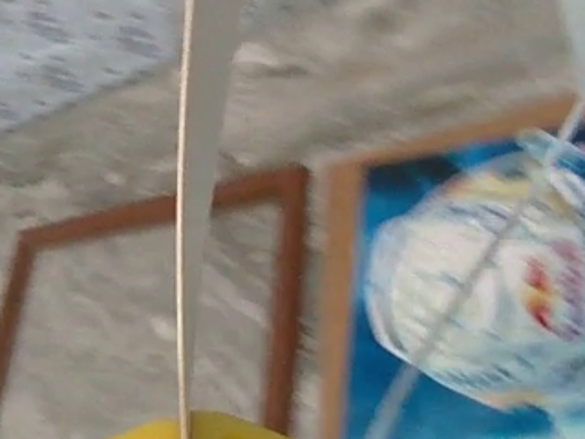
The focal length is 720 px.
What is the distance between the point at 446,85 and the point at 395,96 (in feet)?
0.118

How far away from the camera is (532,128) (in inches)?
17.12

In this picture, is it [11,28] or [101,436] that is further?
[11,28]

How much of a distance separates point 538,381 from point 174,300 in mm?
270

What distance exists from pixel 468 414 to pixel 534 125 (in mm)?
168

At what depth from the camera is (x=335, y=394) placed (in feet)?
1.445

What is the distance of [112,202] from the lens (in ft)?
2.110

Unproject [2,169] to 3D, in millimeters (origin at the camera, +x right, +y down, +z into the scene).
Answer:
(-337, -58, 792)

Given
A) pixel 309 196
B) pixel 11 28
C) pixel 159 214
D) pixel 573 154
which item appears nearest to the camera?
pixel 573 154

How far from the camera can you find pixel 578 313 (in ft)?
1.252

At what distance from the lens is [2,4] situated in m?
0.615

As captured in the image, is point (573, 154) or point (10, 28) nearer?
point (573, 154)

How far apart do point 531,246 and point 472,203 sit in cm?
4.4

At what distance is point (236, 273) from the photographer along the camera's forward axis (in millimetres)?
523

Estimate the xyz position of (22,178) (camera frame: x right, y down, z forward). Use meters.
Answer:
(-0.297, -0.045, 0.754)

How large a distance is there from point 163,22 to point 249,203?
20.4 centimetres

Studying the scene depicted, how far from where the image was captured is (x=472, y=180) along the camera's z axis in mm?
443

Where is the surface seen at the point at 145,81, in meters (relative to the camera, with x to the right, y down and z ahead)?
(-0.145, -0.137, 0.689)

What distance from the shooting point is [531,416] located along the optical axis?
37.5 cm

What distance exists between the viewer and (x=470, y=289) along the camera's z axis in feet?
1.370

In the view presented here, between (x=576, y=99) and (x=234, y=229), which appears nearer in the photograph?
(x=576, y=99)

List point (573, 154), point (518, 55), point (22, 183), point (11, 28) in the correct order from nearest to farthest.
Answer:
point (573, 154) < point (518, 55) < point (11, 28) < point (22, 183)

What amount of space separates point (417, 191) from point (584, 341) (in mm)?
132
